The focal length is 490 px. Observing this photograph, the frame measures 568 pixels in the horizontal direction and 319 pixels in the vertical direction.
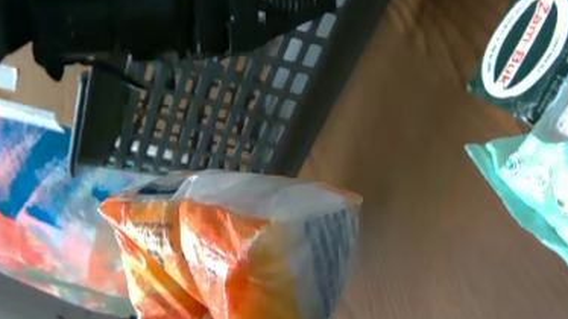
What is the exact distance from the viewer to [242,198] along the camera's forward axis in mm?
88

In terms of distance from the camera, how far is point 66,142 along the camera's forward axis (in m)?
1.015

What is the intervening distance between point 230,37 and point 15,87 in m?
0.786

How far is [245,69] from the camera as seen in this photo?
0.551 metres

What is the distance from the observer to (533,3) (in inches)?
10.07

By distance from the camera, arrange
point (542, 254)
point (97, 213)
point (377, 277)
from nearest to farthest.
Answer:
point (542, 254) → point (377, 277) → point (97, 213)

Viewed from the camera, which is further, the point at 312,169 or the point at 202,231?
the point at 312,169

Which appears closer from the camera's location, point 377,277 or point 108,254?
point 377,277

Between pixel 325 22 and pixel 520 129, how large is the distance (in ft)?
0.985

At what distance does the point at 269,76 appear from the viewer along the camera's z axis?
0.560 meters

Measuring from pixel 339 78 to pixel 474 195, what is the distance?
0.309m

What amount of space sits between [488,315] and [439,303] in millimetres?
42

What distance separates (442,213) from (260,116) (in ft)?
1.031

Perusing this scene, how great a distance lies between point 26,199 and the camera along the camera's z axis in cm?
107.0

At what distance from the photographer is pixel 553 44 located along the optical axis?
0.765ft

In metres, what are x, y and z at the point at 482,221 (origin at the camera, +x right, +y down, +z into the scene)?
(0.111, 0.035, 0.279)

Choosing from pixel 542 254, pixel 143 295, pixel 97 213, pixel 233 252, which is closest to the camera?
pixel 233 252

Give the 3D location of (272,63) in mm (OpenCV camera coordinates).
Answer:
(-14, -106, 550)

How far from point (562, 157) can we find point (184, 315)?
0.514 feet

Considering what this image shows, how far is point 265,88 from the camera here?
1.866 feet

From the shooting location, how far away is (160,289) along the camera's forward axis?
10.5 cm

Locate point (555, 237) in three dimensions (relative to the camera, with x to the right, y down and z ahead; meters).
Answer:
(0.107, 0.031, 0.198)
